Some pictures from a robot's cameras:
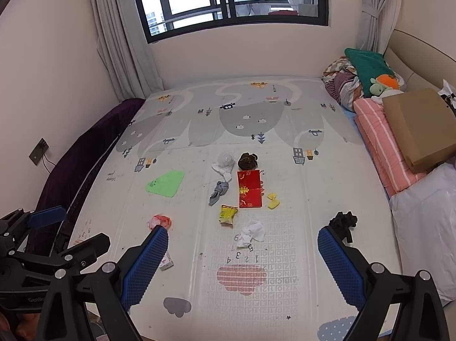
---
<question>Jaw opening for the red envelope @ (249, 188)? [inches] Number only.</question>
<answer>3.6</answer>
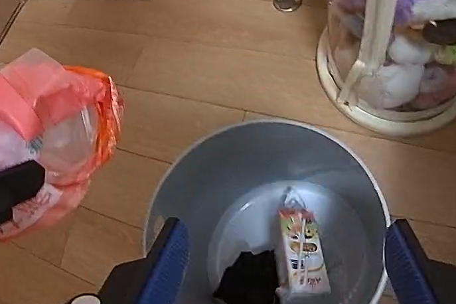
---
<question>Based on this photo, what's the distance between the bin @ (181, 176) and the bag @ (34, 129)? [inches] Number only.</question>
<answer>10.5</answer>
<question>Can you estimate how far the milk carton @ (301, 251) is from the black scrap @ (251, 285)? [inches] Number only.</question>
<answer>3.5</answer>
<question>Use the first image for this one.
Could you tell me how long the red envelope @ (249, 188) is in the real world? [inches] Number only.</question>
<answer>5.8</answer>
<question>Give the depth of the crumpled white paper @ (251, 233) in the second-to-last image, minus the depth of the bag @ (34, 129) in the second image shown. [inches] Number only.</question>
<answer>21.2</answer>
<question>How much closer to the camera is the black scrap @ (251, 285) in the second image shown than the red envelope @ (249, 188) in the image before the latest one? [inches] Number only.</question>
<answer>9.6</answer>
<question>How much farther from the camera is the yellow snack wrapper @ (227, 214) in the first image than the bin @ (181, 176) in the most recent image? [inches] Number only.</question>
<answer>11.8</answer>
